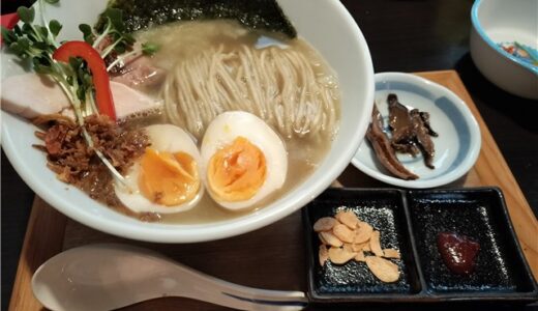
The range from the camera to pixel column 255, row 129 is 39.6 centimeters.
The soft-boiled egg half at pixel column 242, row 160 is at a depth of 37.4 centimeters.
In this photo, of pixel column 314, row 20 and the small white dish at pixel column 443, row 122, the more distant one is the small white dish at pixel column 443, row 122.
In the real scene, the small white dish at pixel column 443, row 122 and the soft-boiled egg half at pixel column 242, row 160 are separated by 18.5 centimeters, point to point.
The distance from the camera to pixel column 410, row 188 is 43.2 centimeters.
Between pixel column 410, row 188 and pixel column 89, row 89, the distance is 20.3 centimeters.
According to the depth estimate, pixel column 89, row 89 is 38.7 centimeters from the camera.
